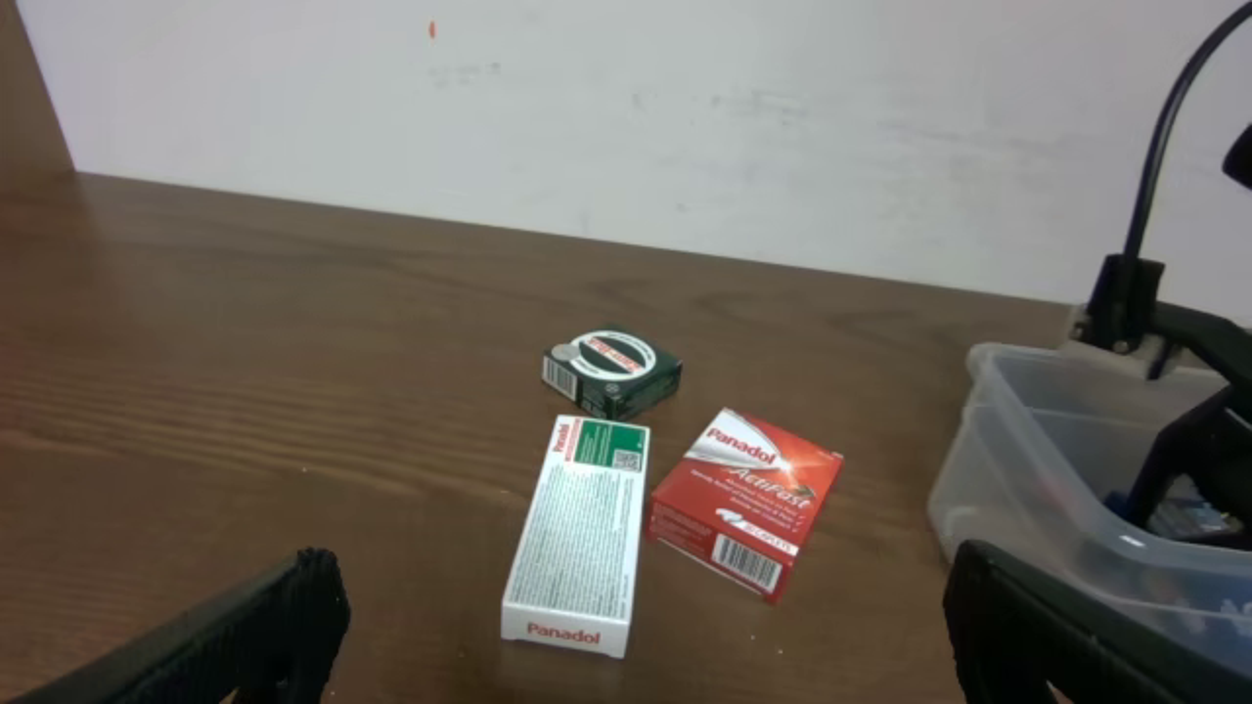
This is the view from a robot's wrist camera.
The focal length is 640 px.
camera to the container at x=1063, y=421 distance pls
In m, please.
0.321
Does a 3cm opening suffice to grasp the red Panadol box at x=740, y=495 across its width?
Nope.
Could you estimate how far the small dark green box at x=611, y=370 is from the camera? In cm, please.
38.2
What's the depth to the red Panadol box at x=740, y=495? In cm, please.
30.1
